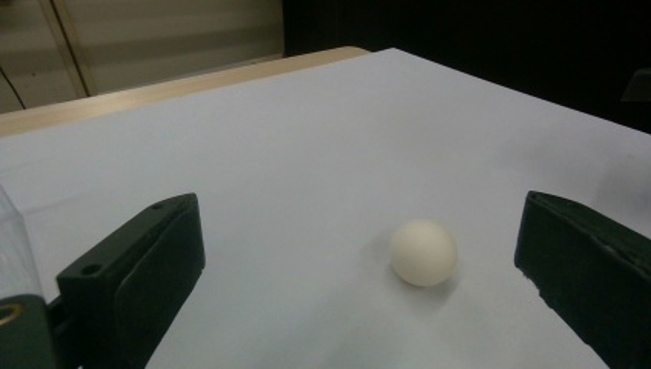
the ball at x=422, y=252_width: 3.9 cm.
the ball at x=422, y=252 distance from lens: 18.2 cm.
